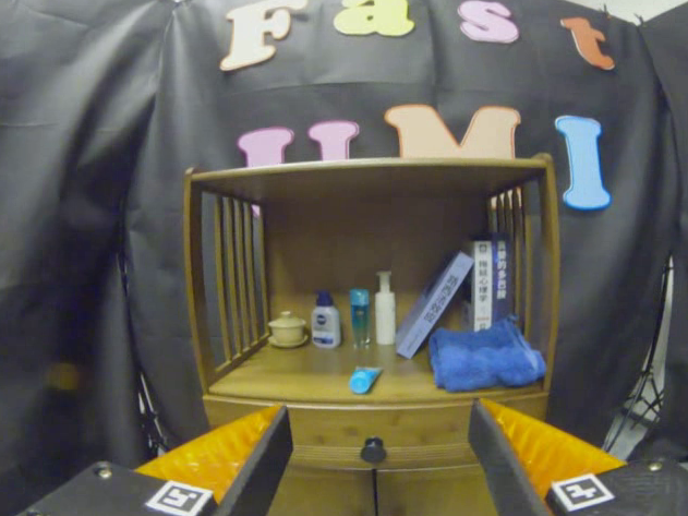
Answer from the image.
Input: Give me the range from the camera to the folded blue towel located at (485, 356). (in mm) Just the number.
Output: 496
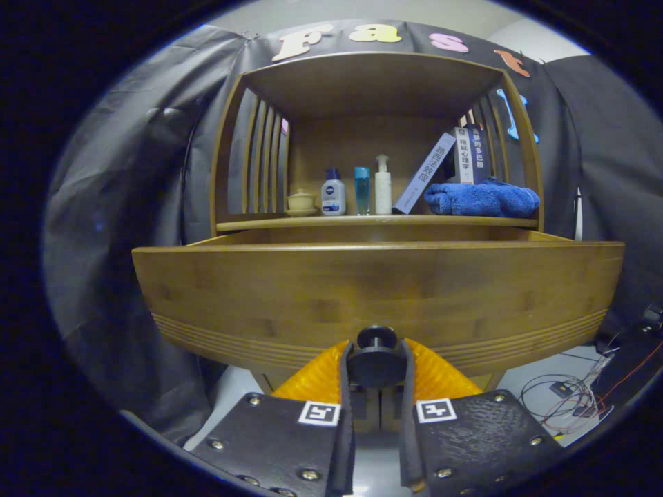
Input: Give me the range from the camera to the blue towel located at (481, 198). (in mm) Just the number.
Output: 272
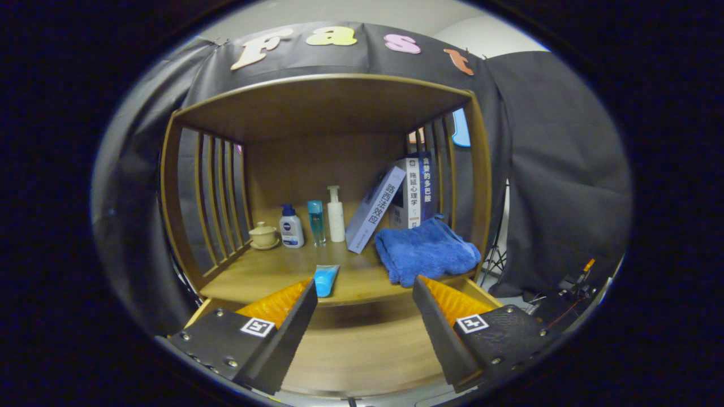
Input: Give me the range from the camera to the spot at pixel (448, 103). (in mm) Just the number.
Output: 297
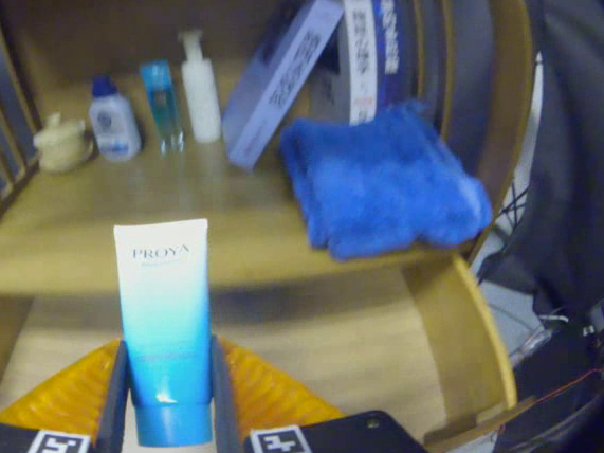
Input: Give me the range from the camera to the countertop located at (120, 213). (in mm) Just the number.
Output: 341
